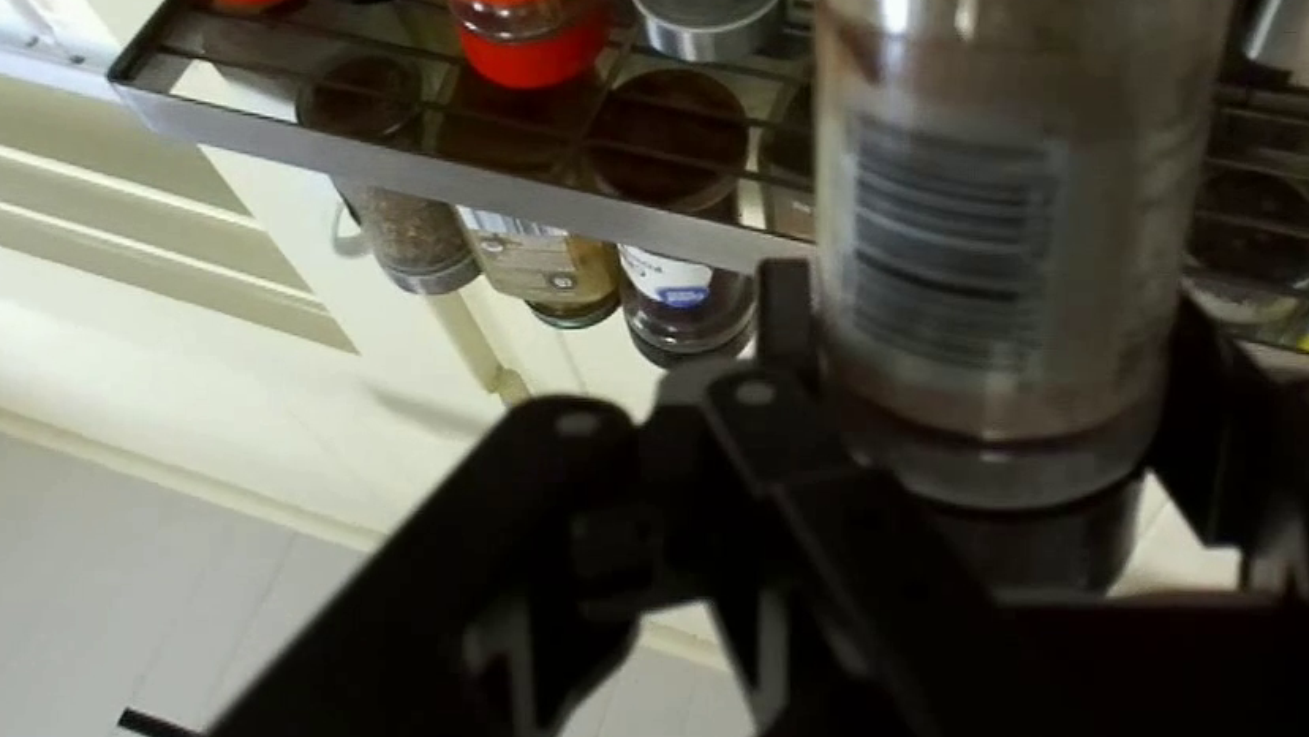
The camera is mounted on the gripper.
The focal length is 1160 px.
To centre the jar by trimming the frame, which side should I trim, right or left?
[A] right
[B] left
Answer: [B] left
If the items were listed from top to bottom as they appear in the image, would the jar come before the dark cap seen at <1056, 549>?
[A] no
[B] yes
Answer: [B] yes
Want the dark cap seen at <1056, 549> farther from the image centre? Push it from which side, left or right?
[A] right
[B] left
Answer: [B] left
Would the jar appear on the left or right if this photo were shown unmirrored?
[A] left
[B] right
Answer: [B] right
